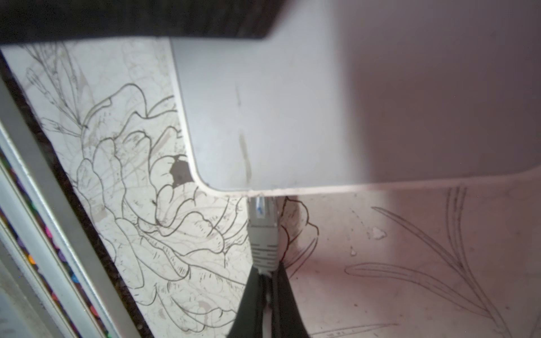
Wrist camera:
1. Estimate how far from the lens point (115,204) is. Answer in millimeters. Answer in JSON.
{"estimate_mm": 108}
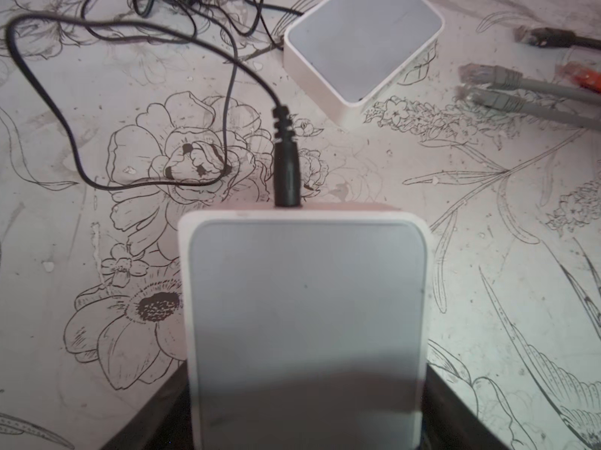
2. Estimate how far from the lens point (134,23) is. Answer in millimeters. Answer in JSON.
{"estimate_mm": 177}
